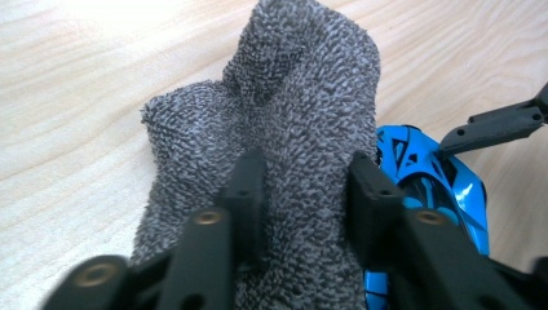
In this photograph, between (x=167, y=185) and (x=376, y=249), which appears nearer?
(x=376, y=249)

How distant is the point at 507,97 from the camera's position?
21.0 centimetres

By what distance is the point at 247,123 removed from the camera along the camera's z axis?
0.099 meters

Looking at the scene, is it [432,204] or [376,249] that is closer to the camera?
[376,249]

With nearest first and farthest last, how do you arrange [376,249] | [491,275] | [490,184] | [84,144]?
[491,275] → [376,249] → [84,144] → [490,184]

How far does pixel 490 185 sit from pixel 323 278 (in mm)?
157

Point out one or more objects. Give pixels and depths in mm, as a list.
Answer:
- blue car [427,187]: 127 mm
- grey terry cloth [291,110]: 85 mm

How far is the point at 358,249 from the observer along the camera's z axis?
0.073 meters

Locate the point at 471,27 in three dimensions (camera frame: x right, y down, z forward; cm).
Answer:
(16.6, -10.6, 23.1)

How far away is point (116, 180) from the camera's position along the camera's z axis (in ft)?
0.377

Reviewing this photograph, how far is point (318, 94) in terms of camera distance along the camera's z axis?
83 millimetres

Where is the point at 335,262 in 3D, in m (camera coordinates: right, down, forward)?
(0.017, 0.029, 0.074)

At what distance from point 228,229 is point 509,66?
27.5 centimetres

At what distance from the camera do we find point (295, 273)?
0.244 feet

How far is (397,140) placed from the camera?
140 mm

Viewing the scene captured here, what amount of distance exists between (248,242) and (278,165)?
0.079 feet

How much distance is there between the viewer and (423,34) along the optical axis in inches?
8.25
